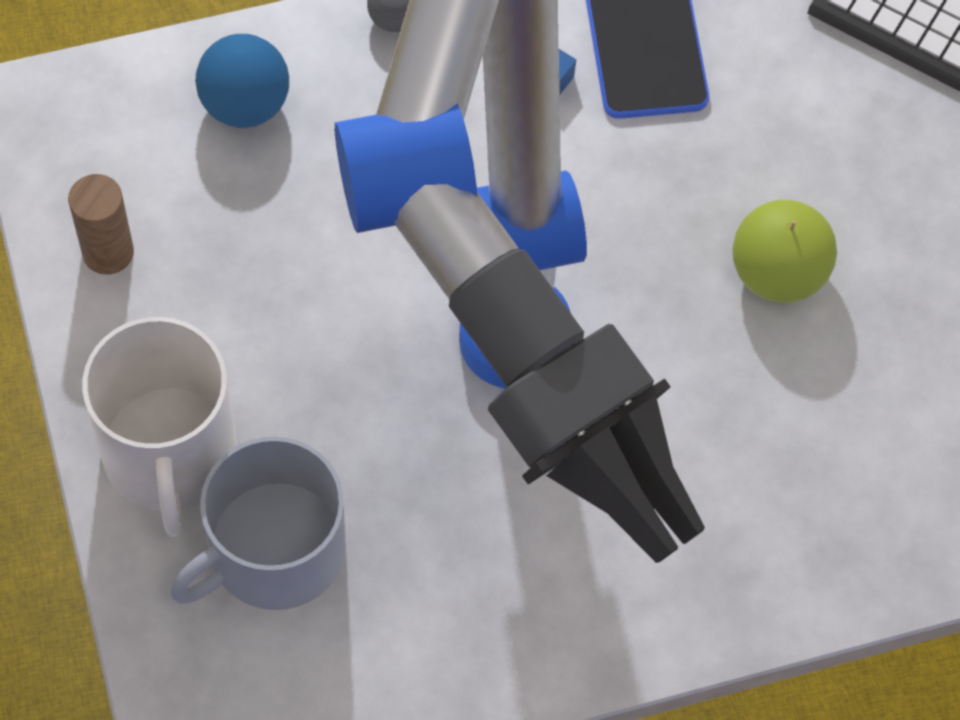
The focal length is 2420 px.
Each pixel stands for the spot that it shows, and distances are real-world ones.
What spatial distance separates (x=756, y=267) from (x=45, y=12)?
1.423 m

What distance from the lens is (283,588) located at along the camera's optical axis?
5.085 feet

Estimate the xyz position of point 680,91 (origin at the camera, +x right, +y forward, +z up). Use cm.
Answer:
(14.5, 175.2, 19.5)

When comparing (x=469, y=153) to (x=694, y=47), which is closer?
(x=469, y=153)

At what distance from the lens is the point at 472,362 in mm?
1647

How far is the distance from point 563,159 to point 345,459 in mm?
279

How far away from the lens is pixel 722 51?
5.829 ft

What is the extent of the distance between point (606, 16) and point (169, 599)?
54.0 centimetres

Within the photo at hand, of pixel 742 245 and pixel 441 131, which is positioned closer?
pixel 441 131

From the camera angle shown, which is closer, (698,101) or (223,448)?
(223,448)

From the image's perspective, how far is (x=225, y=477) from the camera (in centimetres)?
157.0

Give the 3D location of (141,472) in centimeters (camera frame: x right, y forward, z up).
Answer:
(-21.8, 155.3, -7.2)

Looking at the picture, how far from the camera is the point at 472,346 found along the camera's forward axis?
1.634m

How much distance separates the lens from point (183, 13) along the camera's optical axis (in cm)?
284.4

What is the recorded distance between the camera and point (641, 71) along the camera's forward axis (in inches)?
69.20

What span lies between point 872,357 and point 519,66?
0.418 m

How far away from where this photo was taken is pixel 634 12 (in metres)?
1.779

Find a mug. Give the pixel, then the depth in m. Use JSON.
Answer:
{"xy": [159, 404], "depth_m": 1.641}
